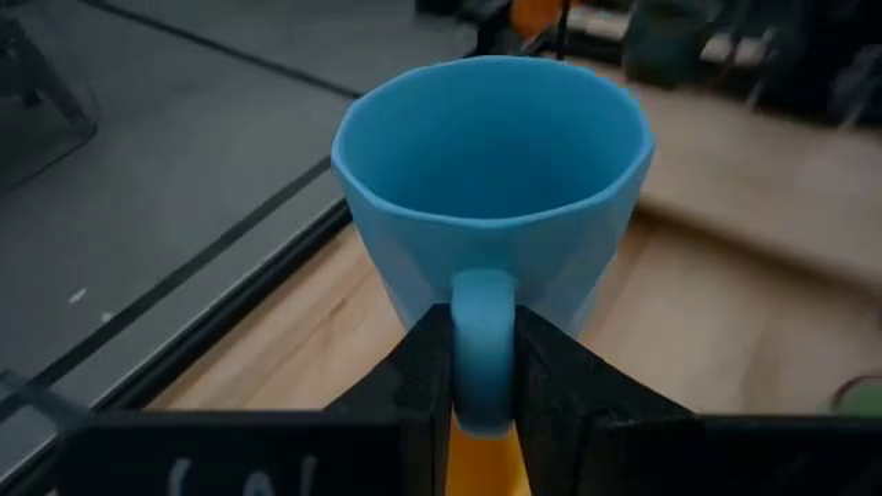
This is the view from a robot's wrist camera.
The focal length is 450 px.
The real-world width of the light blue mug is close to 0.08 m.
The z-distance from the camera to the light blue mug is 0.16 m.
